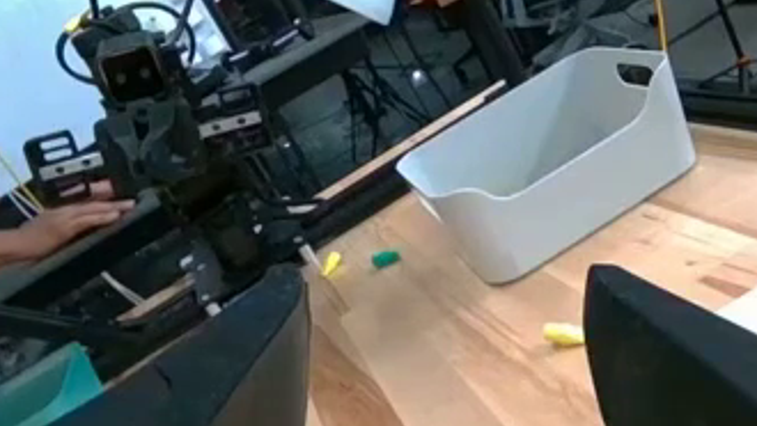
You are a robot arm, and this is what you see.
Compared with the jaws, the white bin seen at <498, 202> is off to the right.
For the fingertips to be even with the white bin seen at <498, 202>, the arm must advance 35.1 cm.
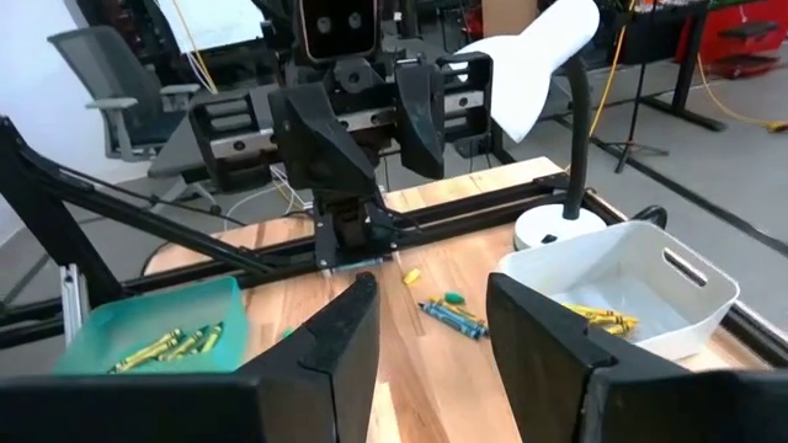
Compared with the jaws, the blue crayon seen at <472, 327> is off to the right.
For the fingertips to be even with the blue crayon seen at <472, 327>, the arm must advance 29.6 cm.
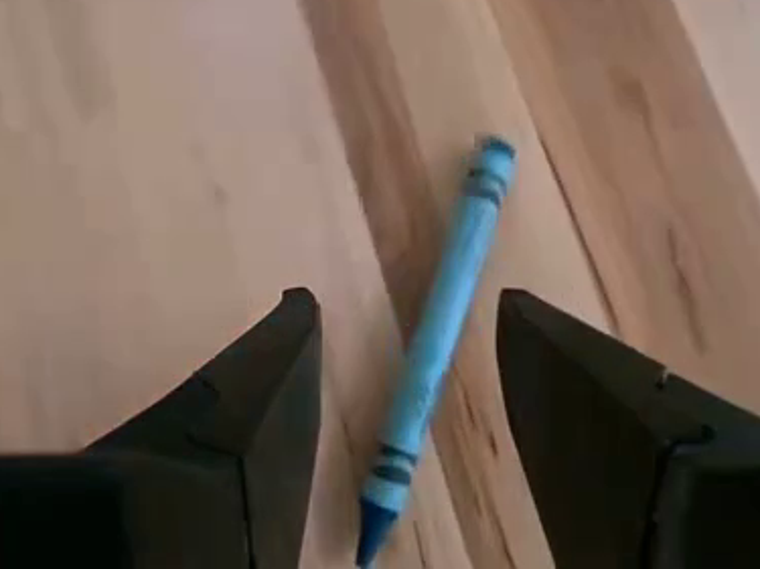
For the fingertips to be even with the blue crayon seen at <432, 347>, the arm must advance 2.2 cm.
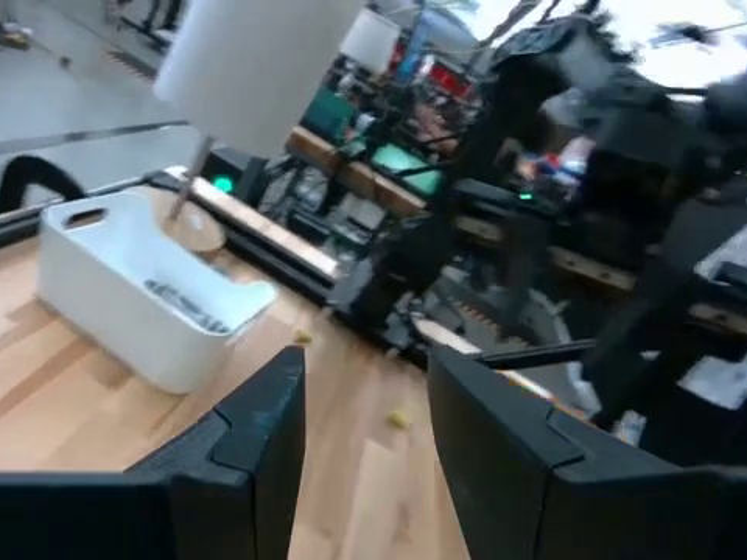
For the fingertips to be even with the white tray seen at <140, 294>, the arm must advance 28.5 cm.
